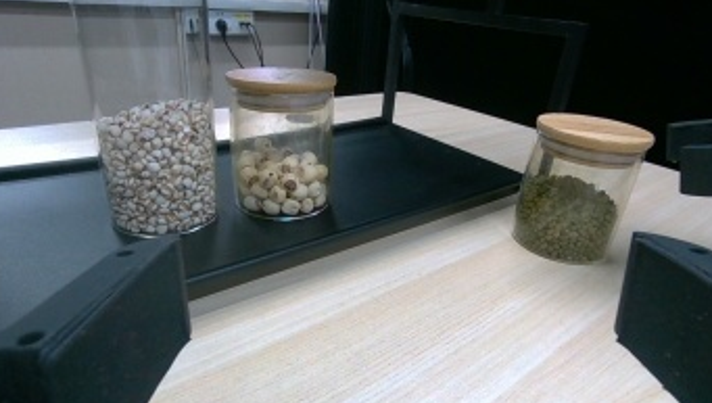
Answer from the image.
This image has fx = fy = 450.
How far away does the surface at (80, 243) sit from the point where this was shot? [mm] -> Roughly 265 millimeters
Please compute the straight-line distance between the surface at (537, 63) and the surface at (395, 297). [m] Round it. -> Roughly 0.81 meters
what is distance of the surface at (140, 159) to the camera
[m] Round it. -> Roughly 0.25 meters
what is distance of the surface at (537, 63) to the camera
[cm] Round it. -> Roughly 90 centimeters
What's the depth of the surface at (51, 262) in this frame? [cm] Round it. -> Roughly 25 centimeters
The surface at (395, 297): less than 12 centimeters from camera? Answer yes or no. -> No
